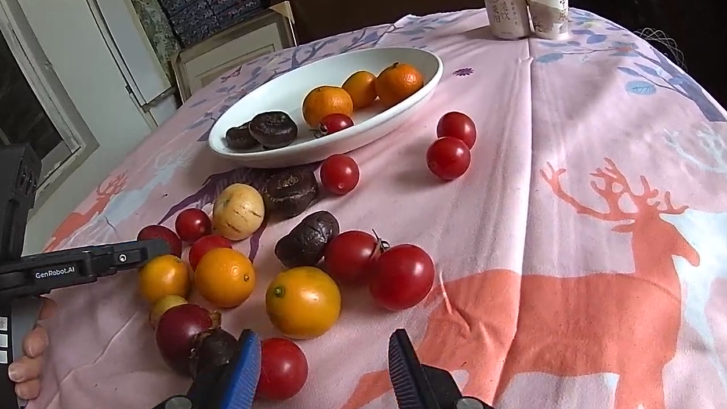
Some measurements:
The width of the orange at (302, 299) is 36 mm.
The estimated depth of the dark fruit at (302, 247) from the camera is 197 mm.
From the image, the width of the dark fruit at (302, 247) is estimated at 23 mm.
Of the orange at (302, 299) and the white plate at (286, 93), the more remote from the camera is the white plate.
The overall length of the dark fruit at (302, 247) works out to 40 mm.
